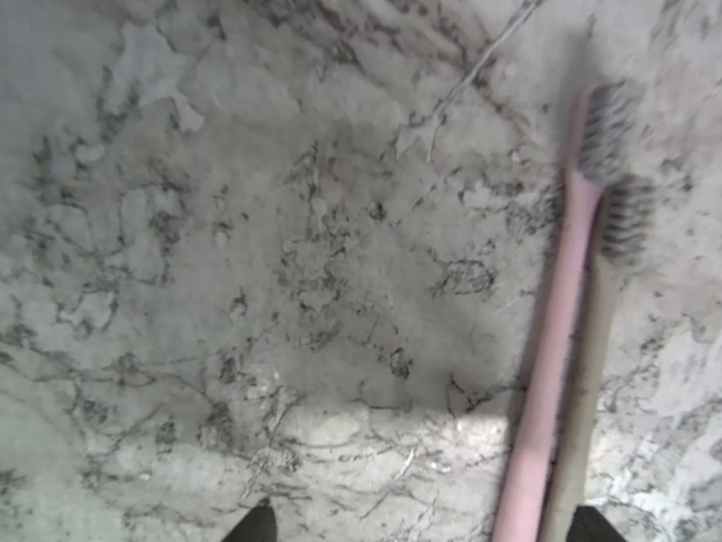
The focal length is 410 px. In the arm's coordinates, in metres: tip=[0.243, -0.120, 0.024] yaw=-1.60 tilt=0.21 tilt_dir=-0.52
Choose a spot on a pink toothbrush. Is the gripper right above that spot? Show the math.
Pink toothbrush: pixel (545, 378)
Spot straight below the gripper: (407, 463)
Gap right in the picture ~ 0.036 m
Gap up in the picture ~ 0.025 m
Picture right, in the arm's axes = (cos(yaw), sin(yaw)) = (cos(-1.60), sin(-1.60)) = (-0.029, -1.000)
Picture up, in the arm's axes = (-sin(yaw), cos(yaw)) = (1.000, -0.029)
Move = gap right * picture right + gap up * picture up = 0.036 * (-0.029, -1.000) + 0.025 * (1.000, -0.029) = (0.024, -0.037) m
New position = tip + move = (0.243, -0.120) + (0.024, -0.037) = (0.267, -0.157) m
Length of the move = sqrt(0.024**2 + (-0.037)**2) = 0.044 m
Lined up (within 0.02 m)? 0.044 >= 0.02, so no
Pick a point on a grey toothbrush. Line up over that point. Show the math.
Grey toothbrush: pixel (588, 378)
Spot straight below the gripper: (407, 463)
Gap right in the picture ~ 0.046 m
Gap up in the picture ~ 0.025 m
Picture right, in the arm's axes = (cos(yaw), sin(yaw)) = (cos(-1.60), sin(-1.60)) = (-0.029, -1.000)
Picture up, in the arm's axes = (-sin(yaw), cos(yaw)) = (1.000, -0.029)
Move = gap right * picture right + gap up * picture up = 0.046 * (-0.029, -1.000) + 0.025 * (1.000, -0.029) = (0.024, -0.047) m
New position = tip + move = (0.243, -0.120) + (0.024, -0.047) = (0.267, -0.167) m
Length of the move = sqrt(0.024**2 + (-0.047)**2) = 0.053 m
Lined up already (within 0.02 m)? 0.053 >= 0.02, so no
